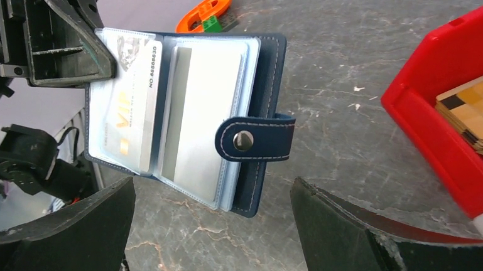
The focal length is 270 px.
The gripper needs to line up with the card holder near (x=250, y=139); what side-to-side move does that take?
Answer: Should be 1.8 centimetres to the right.
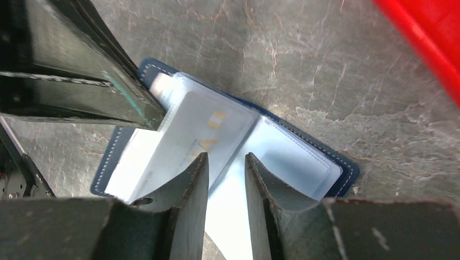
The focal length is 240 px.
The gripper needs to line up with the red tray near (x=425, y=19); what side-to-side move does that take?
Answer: Should be 8.4 centimetres to the right.
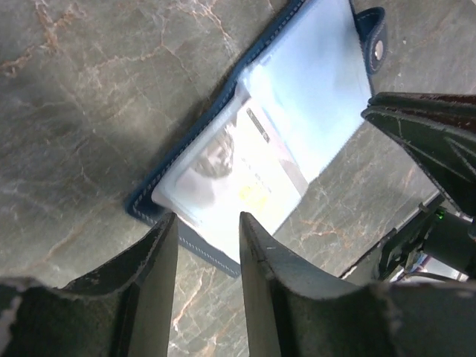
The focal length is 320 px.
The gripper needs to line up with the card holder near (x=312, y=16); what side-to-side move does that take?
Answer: Should be 5.0 centimetres to the right.
